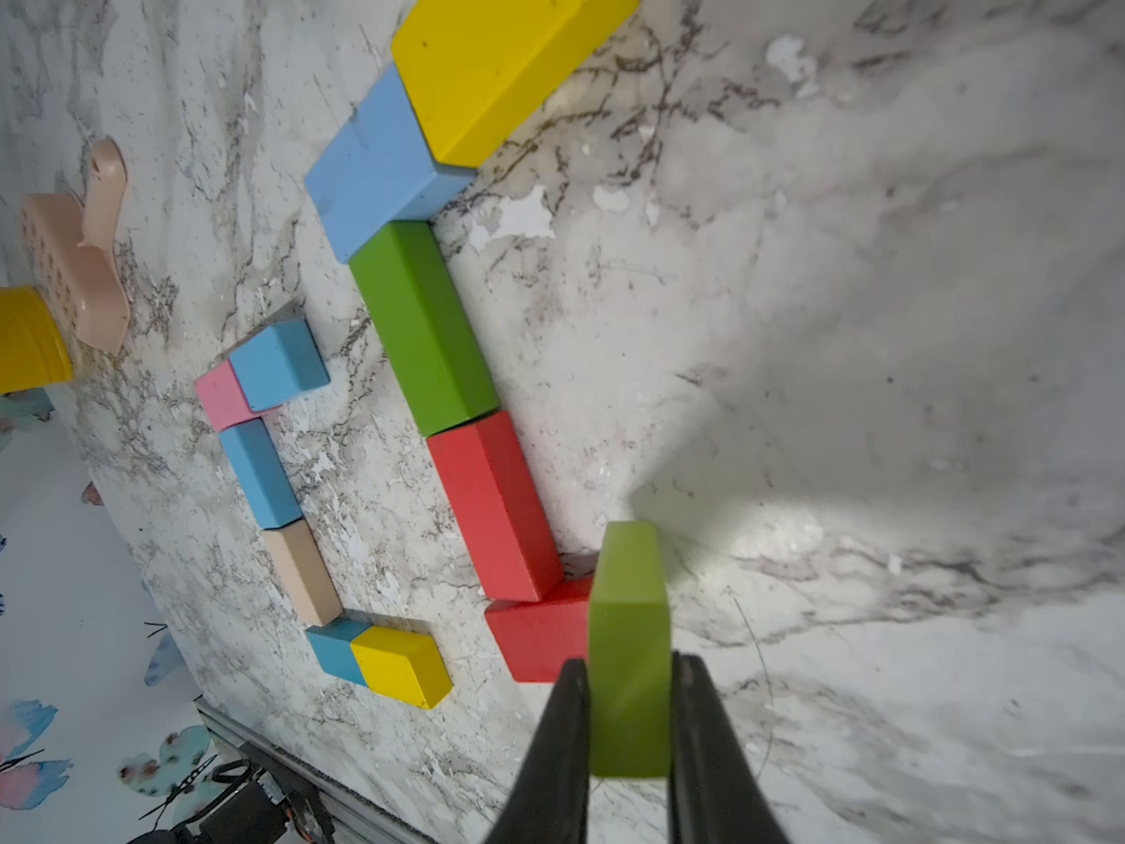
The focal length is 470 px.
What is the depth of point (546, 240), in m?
0.132
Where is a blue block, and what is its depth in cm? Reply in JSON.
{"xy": [248, 446], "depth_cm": 26.1}
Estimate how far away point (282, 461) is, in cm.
27.2
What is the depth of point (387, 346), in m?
0.160
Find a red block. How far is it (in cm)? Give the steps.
Position in the image: (478, 452)
Edge pixels: (466, 425), (530, 600)
Span in pixels = sqrt((530 - 466)^2 + (600 - 425)^2) = 186 px
Physical span: about 6.0 cm
Distance = focal length * physical span / span in pixels = 470 * 6.0 / 186 = 15.2 cm
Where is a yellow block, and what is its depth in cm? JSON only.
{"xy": [399, 657], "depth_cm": 23.4}
